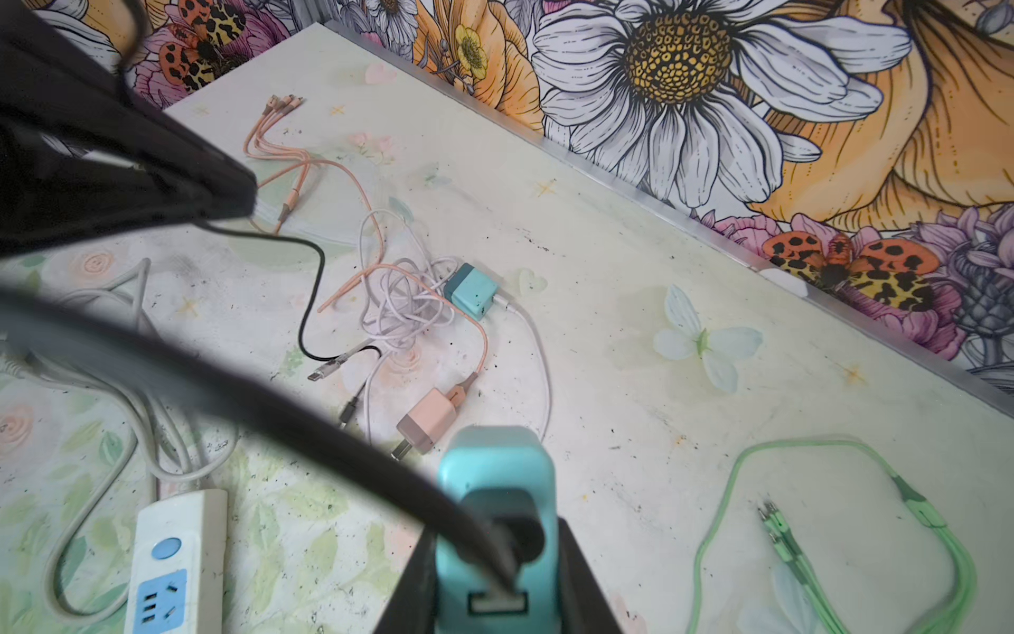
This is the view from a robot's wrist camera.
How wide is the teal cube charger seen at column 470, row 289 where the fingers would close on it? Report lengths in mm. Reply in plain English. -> To fit around the teal cube charger seen at column 470, row 289, the fingers should spread 49 mm.
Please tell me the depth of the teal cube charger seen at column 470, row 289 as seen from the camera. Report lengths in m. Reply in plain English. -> The teal cube charger seen at column 470, row 289 has a depth from the camera of 0.364 m.
